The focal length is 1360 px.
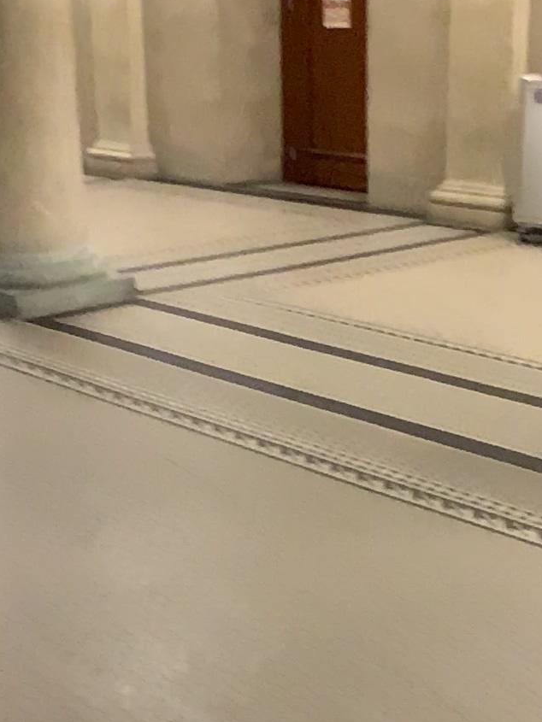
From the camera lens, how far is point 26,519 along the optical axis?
4.08 meters

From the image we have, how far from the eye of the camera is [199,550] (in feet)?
12.6

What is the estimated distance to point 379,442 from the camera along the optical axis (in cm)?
478

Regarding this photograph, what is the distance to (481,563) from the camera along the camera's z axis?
373cm

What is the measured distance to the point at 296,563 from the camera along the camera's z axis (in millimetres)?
3736
